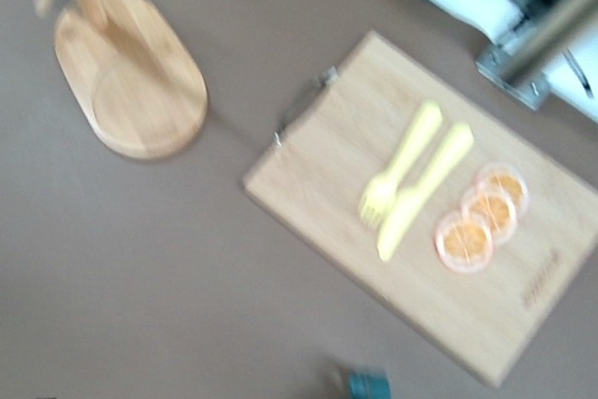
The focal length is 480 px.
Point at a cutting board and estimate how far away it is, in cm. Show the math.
Position in the image: (310, 179)
Edge pixels: (304, 113), (558, 299)
Apparent span = √((558 - 304)² + (299 - 113)²) = 315 px
True span ≈ 33.0 cm
Depth = focal length × true span / apparent span = 480 × 33.0 / 315 = 50.3 cm
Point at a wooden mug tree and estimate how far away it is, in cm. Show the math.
Position in the image: (136, 83)
Edge pixels: (67, 77), (165, 20)
Apparent span = √((165 - 67)² + (77 - 20)²) = 113 px
True span ≈ 13.0 cm
Depth = focal length × true span / apparent span = 480 × 13.0 / 113 = 55.2 cm
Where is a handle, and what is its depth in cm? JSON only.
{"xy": [426, 123], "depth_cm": 52.1}
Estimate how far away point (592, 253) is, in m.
0.51
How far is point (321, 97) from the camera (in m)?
0.54
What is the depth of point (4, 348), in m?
0.49
